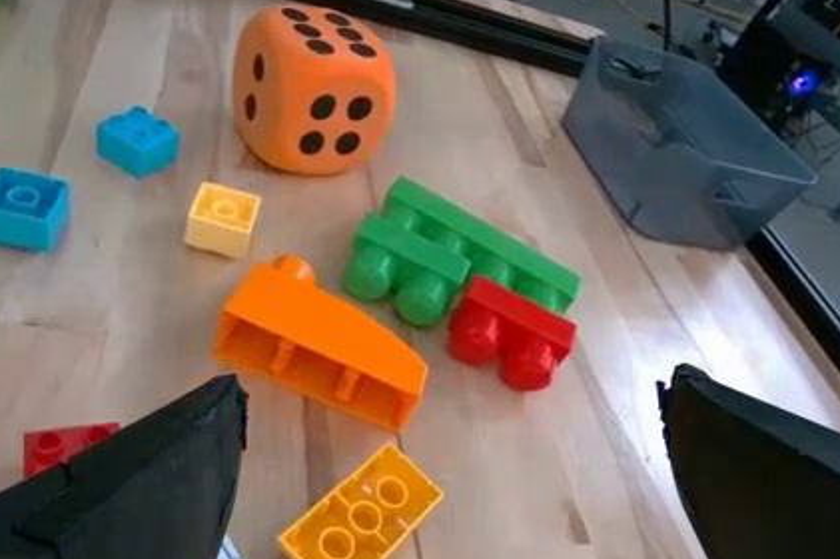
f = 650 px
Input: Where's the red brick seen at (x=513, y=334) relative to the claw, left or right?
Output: right
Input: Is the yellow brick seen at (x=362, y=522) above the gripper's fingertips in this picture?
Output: no
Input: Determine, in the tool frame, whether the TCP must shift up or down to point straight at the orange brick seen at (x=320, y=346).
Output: down
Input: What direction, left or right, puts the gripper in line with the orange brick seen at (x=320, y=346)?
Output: left
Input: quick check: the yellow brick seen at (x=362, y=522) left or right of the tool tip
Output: left
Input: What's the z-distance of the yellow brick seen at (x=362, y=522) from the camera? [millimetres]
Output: 248
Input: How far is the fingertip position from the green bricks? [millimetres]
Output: 254
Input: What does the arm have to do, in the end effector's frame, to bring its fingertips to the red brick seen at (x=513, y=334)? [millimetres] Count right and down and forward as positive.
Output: (46, 83, 220)
